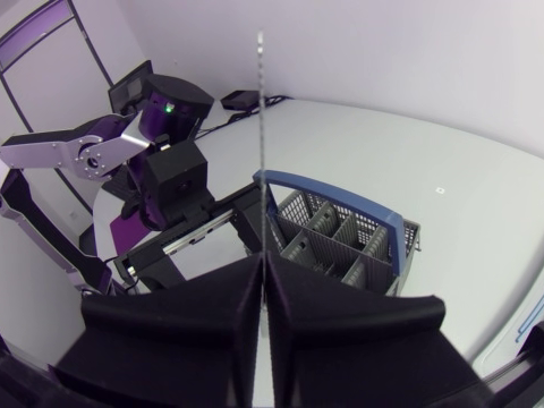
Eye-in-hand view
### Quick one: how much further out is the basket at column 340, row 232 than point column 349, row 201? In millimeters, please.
approx. 111 millimeters

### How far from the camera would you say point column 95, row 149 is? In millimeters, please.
approx. 215 millimeters

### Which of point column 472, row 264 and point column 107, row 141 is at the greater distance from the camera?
point column 472, row 264

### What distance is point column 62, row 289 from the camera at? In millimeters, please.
approx. 1487 millimeters

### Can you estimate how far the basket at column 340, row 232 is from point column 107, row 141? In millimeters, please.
approx. 318 millimeters

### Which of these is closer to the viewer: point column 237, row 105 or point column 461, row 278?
point column 461, row 278

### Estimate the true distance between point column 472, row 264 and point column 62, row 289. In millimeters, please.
approx. 2404 millimeters

